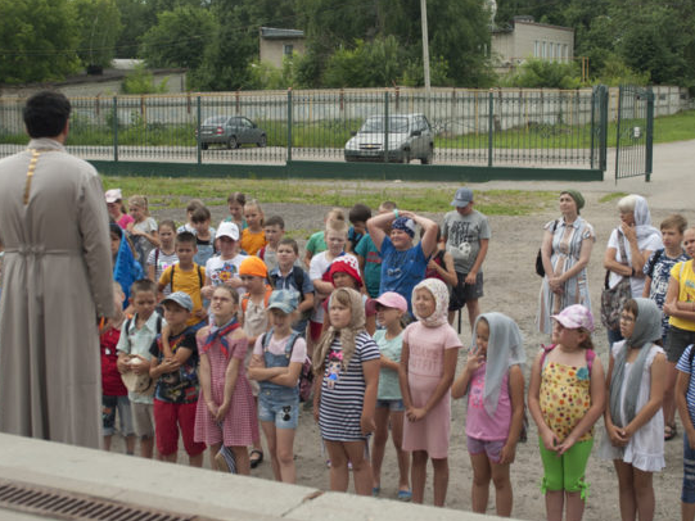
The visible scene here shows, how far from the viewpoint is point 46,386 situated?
5.07 metres

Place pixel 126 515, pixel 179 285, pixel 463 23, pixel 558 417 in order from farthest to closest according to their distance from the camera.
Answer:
pixel 463 23, pixel 179 285, pixel 558 417, pixel 126 515

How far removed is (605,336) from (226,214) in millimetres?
10825

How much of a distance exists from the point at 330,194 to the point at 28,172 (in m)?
17.6

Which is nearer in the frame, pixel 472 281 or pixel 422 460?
pixel 422 460

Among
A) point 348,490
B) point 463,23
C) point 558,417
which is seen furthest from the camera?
point 463,23

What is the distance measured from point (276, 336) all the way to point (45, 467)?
205cm

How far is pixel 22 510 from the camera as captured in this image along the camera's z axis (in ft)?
14.3

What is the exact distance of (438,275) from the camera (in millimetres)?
8821

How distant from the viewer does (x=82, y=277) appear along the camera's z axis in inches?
195

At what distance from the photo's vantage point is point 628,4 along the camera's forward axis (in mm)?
74729

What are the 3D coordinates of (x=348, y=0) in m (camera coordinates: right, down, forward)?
(0.08, -15.17, 55.55)

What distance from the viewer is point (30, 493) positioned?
4.54 metres

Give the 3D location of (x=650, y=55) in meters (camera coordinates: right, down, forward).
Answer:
(20.84, -14.09, 64.75)

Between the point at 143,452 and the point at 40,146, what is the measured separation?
2929 mm

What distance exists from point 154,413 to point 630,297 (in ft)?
12.9

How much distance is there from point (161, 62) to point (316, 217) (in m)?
65.0

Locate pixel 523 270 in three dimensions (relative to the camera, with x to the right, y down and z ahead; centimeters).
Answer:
(251, 14, 1357)

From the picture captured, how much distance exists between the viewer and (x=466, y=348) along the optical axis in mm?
9538

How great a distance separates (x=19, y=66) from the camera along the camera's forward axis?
5546 cm

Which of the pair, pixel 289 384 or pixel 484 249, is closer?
pixel 289 384

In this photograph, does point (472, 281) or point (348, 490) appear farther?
point (472, 281)

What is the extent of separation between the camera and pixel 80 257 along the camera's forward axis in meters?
4.91
